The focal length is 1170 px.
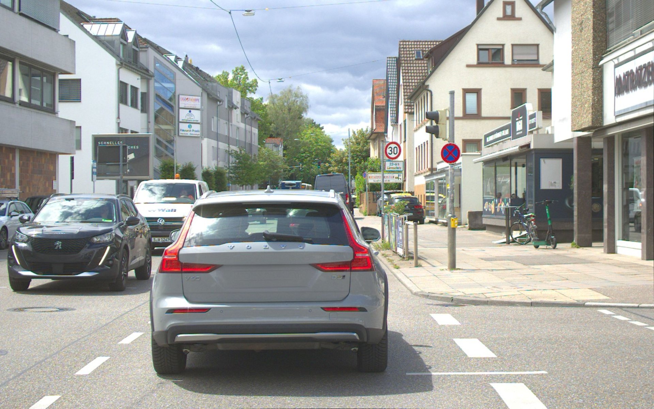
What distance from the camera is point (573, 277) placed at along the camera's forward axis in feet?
65.5

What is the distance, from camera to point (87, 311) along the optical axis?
14.8 m

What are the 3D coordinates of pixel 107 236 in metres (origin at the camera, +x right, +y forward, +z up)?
(-3.37, 18.08, -0.56)

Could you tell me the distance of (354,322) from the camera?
8210 millimetres

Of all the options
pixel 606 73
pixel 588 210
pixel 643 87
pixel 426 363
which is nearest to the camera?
pixel 426 363

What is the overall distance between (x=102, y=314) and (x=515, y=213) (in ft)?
70.3

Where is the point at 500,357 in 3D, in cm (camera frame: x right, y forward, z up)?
(156, 1033, -138)

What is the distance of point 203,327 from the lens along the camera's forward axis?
816 cm

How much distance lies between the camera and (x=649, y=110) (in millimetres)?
23240

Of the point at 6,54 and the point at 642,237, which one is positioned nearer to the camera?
the point at 642,237

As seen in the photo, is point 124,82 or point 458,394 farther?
point 124,82

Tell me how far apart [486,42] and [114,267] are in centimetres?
5061

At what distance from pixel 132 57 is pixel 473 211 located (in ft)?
120

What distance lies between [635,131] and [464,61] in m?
41.8

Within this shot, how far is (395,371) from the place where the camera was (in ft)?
29.9

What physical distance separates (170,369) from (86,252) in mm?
9382

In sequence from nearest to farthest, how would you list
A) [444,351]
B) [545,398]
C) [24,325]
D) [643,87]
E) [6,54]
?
[545,398] → [444,351] → [24,325] → [643,87] → [6,54]

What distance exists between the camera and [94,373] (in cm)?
942

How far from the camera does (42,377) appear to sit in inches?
364

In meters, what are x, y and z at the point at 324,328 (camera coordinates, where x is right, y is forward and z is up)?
(0.00, 8.12, -0.89)

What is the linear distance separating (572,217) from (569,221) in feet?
0.43

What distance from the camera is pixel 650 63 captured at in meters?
23.0

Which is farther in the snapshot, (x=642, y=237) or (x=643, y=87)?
(x=642, y=237)
